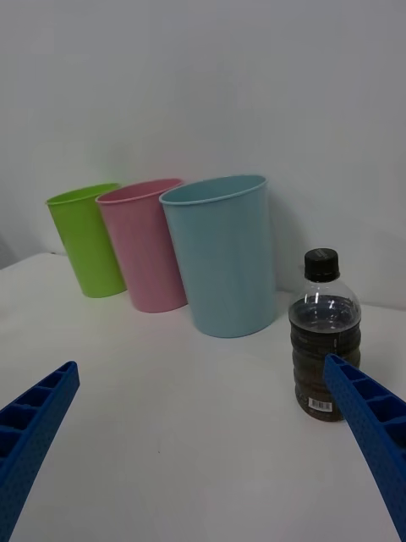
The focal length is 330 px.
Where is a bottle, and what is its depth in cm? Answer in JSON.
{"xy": [325, 339], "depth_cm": 30.3}
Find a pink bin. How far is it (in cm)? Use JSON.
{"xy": [144, 246], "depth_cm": 56.2}
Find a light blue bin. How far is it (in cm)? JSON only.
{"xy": [223, 255], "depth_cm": 45.5}
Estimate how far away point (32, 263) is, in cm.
105.9
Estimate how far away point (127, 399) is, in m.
0.436
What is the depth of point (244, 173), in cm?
55.1
